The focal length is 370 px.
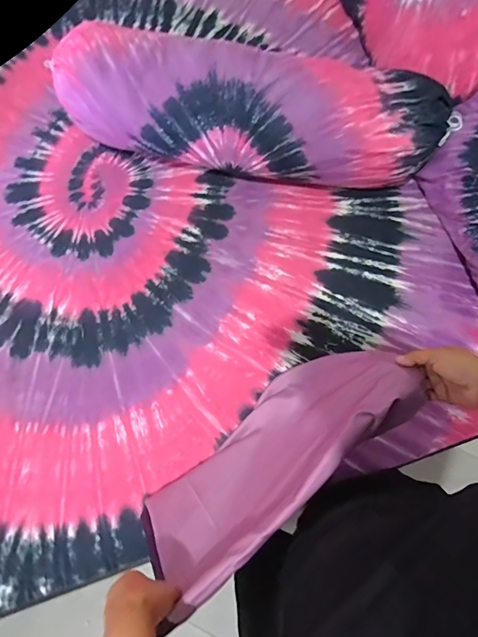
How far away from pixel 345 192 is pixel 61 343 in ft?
2.441

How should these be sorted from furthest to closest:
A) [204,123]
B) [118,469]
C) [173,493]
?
1. [204,123]
2. [118,469]
3. [173,493]

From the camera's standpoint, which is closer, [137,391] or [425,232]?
[137,391]

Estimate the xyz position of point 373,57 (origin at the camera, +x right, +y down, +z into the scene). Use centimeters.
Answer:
(36.0, -69.8, 100.0)

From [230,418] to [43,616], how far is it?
109.6 cm

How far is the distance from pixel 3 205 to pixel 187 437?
69.1 centimetres

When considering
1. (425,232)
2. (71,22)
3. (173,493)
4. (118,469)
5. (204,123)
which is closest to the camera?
(173,493)

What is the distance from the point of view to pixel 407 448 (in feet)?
2.441

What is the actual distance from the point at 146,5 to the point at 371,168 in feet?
2.726

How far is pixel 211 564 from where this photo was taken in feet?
1.786

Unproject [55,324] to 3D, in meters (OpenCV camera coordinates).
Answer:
(-0.392, 0.013, 0.797)

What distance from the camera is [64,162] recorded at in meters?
0.919

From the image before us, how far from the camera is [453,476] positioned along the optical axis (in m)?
1.261

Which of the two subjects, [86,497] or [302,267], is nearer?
[86,497]

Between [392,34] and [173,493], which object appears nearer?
[173,493]

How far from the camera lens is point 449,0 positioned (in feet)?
2.605

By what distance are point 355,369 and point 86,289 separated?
0.587m

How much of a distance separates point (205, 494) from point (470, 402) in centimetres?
42.2

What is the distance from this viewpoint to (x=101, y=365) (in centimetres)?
77.3

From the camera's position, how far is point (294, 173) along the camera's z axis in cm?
82.6

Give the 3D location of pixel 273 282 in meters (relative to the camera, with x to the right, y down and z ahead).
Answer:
(0.078, -0.082, 0.837)

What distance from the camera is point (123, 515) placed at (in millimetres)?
687

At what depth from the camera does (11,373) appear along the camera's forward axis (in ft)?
2.511
